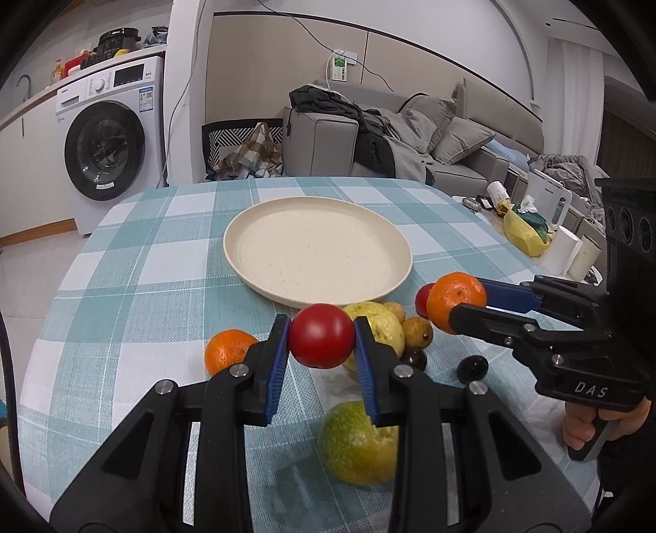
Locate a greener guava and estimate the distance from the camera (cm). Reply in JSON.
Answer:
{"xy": [359, 443], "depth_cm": 9.0}

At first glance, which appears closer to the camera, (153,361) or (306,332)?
(306,332)

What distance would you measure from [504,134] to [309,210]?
8.631 ft

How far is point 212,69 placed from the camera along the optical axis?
1.130 metres

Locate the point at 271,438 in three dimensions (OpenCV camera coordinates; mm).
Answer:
(-30, 111, 122)

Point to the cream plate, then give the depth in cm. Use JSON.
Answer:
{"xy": [254, 263], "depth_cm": 25.2}

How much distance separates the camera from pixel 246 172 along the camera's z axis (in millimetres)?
1409

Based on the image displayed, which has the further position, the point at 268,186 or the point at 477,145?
the point at 477,145

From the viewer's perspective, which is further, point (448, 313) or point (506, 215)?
point (506, 215)

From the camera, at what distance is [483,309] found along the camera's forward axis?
0.392 ft

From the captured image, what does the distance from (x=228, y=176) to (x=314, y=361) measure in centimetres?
157.2

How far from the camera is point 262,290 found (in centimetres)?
18.9

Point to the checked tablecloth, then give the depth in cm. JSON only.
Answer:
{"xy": [135, 263], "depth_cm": 23.0}

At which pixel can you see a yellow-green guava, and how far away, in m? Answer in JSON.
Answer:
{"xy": [379, 324], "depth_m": 0.149}

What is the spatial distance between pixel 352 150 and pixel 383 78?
1008mm

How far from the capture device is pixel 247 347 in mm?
141

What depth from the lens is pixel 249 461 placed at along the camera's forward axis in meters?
0.107

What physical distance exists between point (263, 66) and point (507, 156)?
1848 millimetres

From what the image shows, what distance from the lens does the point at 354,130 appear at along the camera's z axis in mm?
917

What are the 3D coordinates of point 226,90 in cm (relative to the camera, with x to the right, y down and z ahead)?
(-58.8, -104.1, 124.7)

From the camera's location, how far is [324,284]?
23.7 cm

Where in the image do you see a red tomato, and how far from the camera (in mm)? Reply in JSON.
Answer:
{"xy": [321, 341], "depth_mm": 102}
